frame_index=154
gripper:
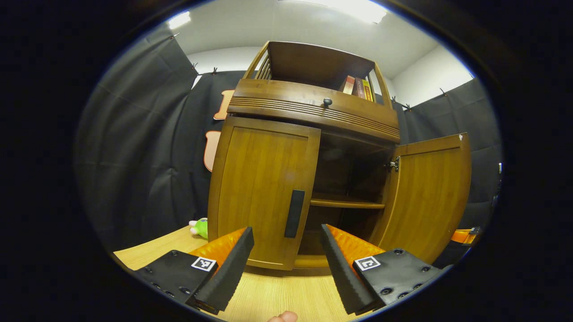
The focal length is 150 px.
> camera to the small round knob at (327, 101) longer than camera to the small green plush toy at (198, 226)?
Nope
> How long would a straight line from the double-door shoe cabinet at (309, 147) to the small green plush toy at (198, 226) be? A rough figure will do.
655 millimetres
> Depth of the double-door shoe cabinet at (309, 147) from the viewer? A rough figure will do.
391 millimetres
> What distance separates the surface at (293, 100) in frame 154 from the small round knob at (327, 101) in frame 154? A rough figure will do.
103 millimetres
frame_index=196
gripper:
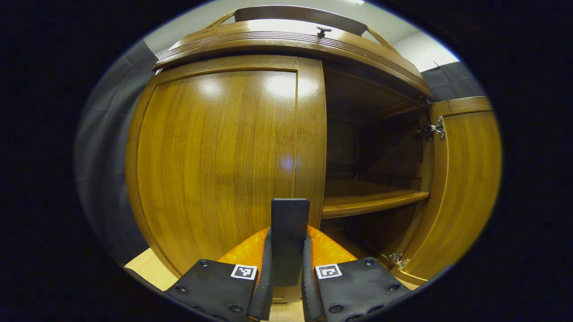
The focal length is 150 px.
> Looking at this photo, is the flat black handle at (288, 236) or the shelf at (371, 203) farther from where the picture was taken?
The shelf
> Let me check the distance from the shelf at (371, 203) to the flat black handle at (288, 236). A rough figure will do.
143 millimetres
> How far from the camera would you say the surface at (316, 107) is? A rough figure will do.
151 millimetres
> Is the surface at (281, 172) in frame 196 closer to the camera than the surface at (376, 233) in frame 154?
Yep
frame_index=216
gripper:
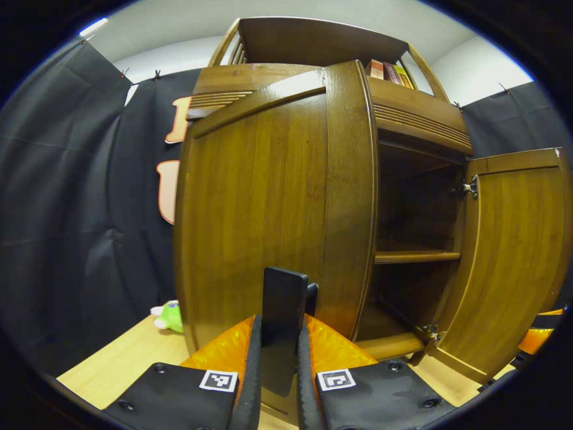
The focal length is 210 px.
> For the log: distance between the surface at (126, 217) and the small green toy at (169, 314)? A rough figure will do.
583 millimetres
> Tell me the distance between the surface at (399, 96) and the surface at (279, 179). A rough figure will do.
346 millimetres
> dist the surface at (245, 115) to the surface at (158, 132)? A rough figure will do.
862 millimetres
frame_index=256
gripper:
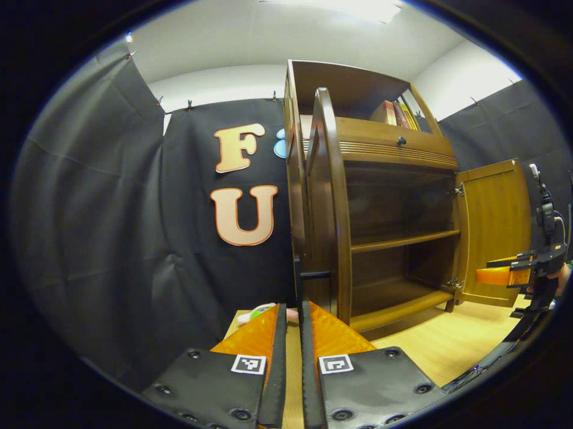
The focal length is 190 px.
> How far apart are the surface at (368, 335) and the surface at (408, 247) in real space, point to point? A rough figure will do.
550 millimetres
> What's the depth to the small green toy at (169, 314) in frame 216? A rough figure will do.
492 millimetres
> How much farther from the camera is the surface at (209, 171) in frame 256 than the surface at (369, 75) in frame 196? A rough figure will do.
776 millimetres
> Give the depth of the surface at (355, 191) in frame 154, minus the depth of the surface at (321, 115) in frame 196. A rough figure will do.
497 millimetres
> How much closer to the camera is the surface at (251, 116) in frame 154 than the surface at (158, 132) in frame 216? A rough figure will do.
404 millimetres
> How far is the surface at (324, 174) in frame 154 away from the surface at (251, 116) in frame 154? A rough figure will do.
525 millimetres
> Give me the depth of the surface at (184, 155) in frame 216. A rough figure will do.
299 millimetres
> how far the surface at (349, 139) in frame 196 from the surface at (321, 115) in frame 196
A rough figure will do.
448 millimetres
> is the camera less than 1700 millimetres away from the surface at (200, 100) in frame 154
Yep
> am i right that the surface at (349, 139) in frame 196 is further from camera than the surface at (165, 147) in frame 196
Yep
